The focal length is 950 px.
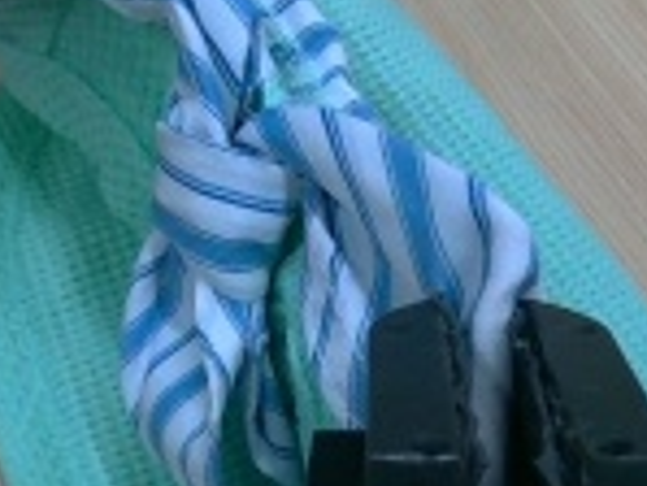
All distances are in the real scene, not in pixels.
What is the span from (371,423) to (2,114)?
0.144 meters

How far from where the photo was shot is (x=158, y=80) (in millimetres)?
135

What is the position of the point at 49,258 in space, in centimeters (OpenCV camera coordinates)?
(-5.0, 0.3, 18.0)

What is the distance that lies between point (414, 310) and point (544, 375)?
0.048 feet

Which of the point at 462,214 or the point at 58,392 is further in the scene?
the point at 58,392

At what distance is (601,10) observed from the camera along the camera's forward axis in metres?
0.241

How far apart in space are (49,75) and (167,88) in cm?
2.1

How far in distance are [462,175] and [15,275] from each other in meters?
0.113

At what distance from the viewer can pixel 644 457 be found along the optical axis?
70 millimetres

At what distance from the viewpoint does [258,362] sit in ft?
0.354

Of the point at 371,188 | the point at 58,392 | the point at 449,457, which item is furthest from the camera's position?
the point at 58,392

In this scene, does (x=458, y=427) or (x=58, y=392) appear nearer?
(x=458, y=427)

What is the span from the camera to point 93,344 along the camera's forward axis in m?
0.172

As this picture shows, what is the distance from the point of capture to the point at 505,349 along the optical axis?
88mm

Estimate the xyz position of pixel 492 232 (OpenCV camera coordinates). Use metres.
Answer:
(0.016, -0.001, 0.086)

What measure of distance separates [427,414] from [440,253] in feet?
0.064

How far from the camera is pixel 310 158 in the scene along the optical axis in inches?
3.91

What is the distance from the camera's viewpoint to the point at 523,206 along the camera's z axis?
18.6cm

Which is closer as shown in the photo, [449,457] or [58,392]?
[449,457]

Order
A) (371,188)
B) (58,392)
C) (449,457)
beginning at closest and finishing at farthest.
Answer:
(449,457) < (371,188) < (58,392)

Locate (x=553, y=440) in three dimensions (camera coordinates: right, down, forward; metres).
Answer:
(0.019, 0.017, 0.077)

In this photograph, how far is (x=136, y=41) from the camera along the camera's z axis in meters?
0.134
